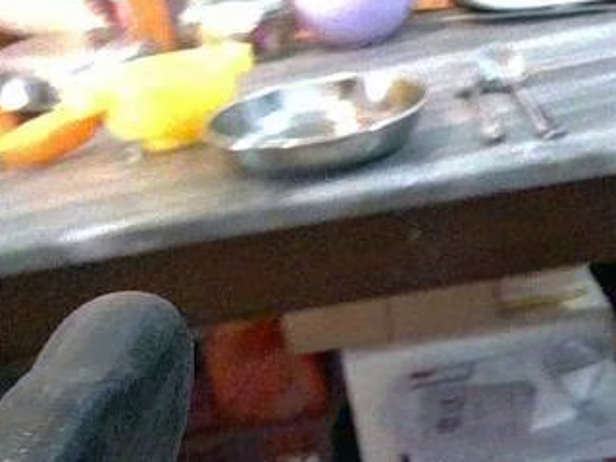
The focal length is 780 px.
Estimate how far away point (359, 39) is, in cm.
83.7
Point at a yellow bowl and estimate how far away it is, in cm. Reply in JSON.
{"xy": [162, 99], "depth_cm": 57.8}
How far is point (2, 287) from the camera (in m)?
0.518
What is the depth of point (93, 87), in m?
0.586
